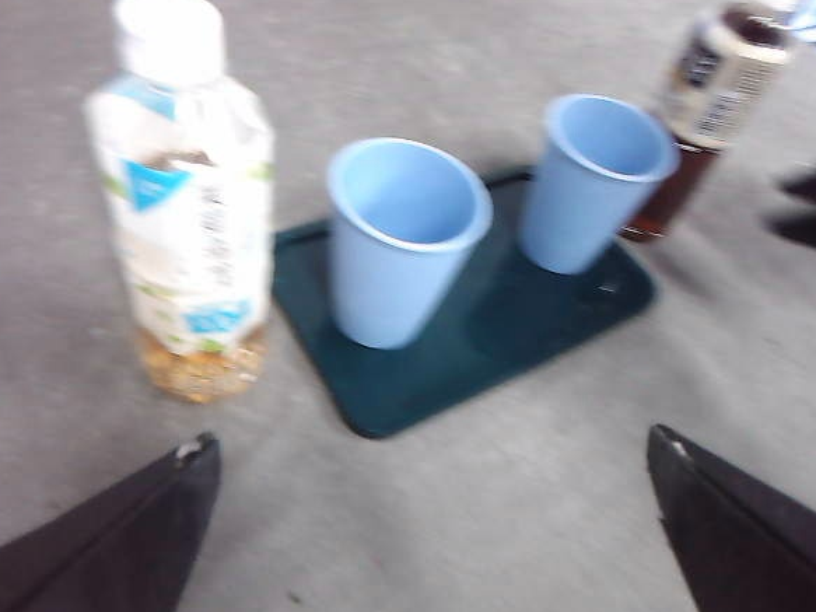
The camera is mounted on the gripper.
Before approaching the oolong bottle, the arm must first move 0.091 m to the left and 0.023 m up.
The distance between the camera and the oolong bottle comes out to 0.232 m.
